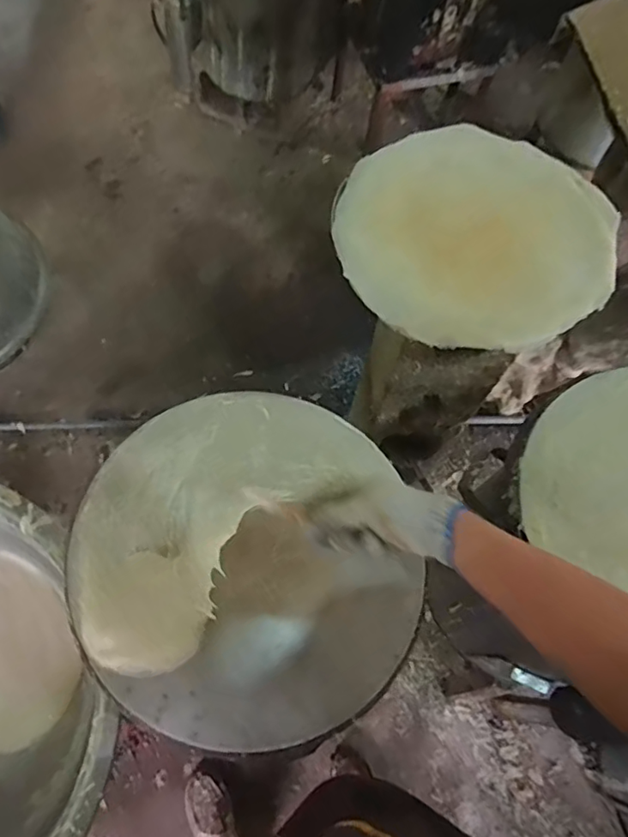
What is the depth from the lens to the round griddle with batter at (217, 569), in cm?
61.3
